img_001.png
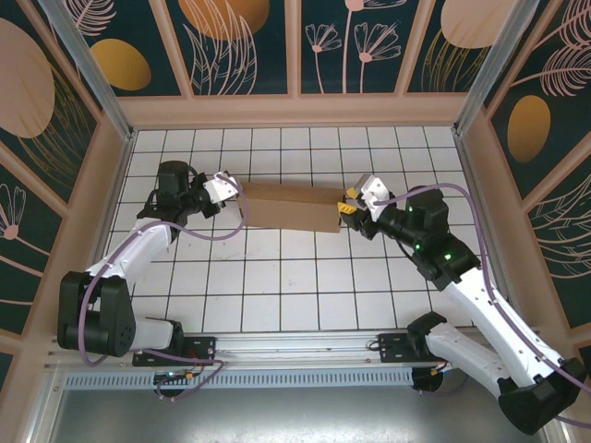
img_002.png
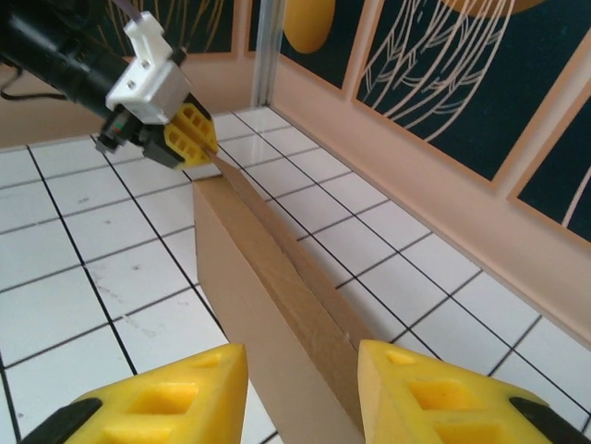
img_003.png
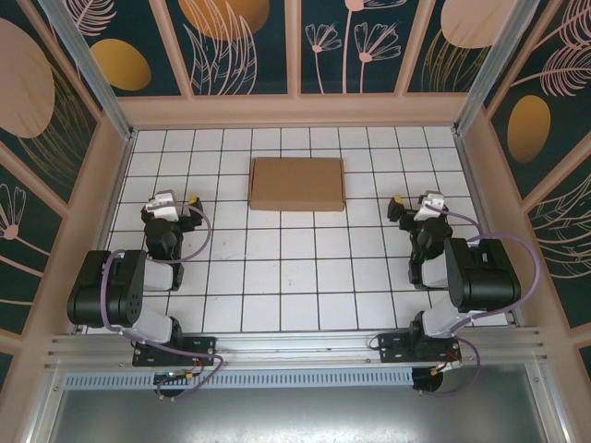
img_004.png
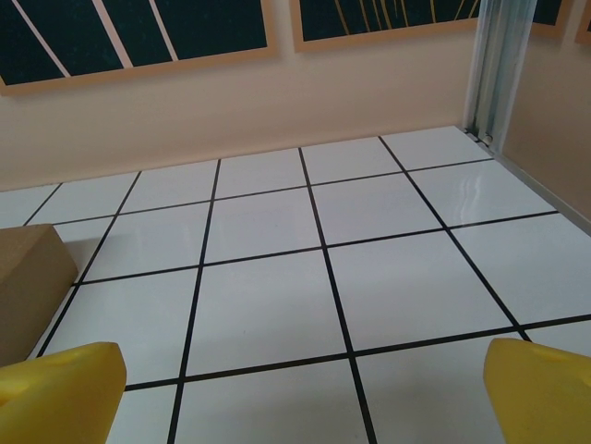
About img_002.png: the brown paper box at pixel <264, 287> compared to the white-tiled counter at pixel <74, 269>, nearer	the brown paper box
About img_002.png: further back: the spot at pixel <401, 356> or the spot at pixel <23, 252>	the spot at pixel <23, 252>
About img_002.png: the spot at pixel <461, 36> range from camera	0.538 m
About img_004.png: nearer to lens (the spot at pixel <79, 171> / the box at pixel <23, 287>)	the box at pixel <23, 287>
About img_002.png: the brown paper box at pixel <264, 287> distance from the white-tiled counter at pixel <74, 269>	0.302 m
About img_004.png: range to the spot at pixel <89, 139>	0.462 m
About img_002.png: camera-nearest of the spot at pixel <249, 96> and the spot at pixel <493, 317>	the spot at pixel <493, 317>
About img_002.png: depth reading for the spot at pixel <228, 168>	0.374 m
